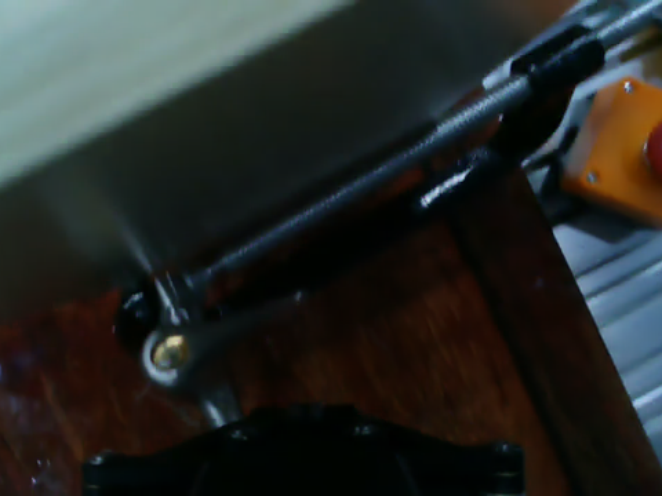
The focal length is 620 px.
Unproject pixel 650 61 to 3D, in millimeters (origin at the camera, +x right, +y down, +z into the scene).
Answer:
(219, -128, 435)

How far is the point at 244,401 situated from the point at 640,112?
1.018 feet

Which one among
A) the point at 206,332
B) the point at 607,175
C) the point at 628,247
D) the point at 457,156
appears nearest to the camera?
the point at 206,332

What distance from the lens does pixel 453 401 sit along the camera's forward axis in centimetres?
43.5

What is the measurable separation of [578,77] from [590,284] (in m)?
0.177

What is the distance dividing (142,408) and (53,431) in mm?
62

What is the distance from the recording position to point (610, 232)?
43.8cm

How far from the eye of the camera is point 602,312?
440mm

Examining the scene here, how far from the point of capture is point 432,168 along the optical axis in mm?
415

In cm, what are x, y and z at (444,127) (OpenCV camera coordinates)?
(5.6, -5.9, 30.6)

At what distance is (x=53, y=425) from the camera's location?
42.3cm

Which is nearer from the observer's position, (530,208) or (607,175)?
(607,175)

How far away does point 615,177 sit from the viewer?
372mm

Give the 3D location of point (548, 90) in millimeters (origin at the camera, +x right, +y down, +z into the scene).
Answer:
(107, -78, 311)

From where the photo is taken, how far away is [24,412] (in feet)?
1.383

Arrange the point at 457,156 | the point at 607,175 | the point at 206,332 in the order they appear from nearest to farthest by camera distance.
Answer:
the point at 206,332, the point at 607,175, the point at 457,156

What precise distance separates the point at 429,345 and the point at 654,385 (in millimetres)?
160

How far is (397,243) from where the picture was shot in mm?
430

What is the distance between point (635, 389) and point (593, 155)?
0.583 ft

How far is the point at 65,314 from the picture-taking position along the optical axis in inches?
16.64

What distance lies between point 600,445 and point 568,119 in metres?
0.227

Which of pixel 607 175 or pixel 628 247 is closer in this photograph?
pixel 607 175

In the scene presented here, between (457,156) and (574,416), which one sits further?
(574,416)
